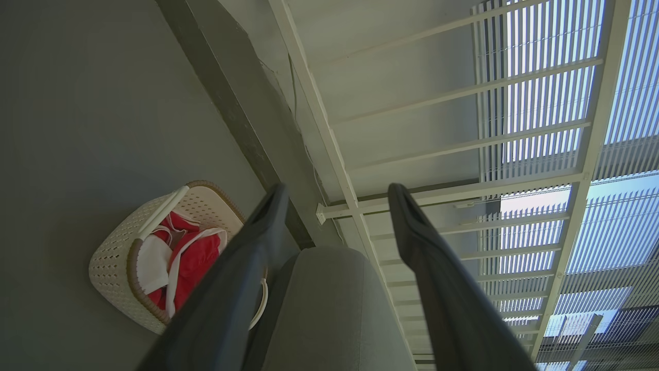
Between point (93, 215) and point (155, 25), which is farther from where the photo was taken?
point (155, 25)

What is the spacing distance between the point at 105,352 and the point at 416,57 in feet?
3.710

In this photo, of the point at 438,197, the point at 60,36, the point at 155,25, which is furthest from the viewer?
the point at 438,197

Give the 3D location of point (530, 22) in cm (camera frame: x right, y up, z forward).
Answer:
(59.4, 45.6, 70.5)

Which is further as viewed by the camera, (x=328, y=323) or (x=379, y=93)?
(x=379, y=93)

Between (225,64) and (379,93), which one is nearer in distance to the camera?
(225,64)

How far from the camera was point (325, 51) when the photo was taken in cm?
90.3

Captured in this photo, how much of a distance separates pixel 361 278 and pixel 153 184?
1.854 feet

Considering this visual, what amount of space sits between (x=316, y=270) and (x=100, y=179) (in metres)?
0.552

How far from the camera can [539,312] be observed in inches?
50.44

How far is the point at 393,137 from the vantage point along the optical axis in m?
1.125

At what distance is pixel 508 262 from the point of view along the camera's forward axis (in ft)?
3.745

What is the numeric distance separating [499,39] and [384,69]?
1.239ft

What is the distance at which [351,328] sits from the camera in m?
0.589

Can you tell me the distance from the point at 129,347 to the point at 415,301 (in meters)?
1.361

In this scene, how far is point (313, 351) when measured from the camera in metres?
0.552

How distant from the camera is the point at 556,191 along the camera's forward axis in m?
0.945

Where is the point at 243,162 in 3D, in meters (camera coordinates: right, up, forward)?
(-0.273, 0.047, 0.805)

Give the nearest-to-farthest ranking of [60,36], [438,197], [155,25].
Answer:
[60,36] → [155,25] → [438,197]

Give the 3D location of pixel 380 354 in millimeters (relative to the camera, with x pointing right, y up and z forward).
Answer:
(131, -442, 613)

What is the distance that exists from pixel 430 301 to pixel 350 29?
942 mm

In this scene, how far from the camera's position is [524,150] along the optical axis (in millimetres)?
897

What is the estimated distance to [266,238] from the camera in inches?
3.14
